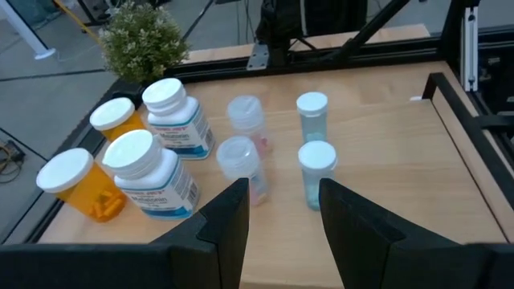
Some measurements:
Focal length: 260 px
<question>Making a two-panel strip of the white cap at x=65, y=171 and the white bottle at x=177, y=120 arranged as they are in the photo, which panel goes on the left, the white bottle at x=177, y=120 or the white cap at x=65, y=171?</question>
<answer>the white cap</answer>
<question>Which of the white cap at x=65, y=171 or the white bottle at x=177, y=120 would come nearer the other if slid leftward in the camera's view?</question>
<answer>the white bottle</answer>
